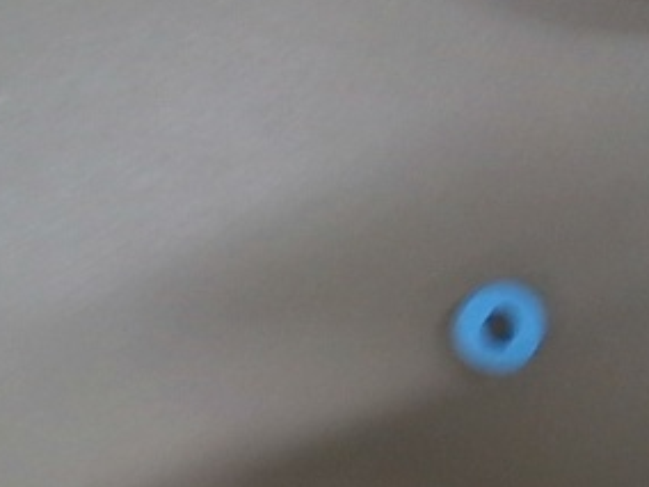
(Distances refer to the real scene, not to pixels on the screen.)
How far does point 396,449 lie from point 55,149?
13.3 cm

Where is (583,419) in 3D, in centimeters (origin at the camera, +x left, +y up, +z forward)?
(-7.9, -5.4, 26.7)

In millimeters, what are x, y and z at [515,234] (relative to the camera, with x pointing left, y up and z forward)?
(-57, 2, 263)

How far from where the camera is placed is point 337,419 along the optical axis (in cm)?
26.4

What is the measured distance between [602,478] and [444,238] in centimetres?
8.9

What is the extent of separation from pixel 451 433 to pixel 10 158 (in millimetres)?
153

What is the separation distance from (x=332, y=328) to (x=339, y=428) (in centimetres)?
3.1

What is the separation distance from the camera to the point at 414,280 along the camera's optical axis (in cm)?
26.3

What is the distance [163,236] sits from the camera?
260mm

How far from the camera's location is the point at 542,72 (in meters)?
0.26

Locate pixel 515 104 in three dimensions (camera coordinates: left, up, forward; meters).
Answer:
(-0.056, 0.041, 0.261)

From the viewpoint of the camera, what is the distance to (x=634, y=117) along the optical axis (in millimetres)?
263

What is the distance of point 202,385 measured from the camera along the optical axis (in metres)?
0.26

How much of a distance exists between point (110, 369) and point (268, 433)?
50 mm

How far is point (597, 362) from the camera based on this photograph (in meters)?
0.27

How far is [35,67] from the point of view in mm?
256

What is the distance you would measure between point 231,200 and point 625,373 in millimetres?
130

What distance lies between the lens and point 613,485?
26.8cm
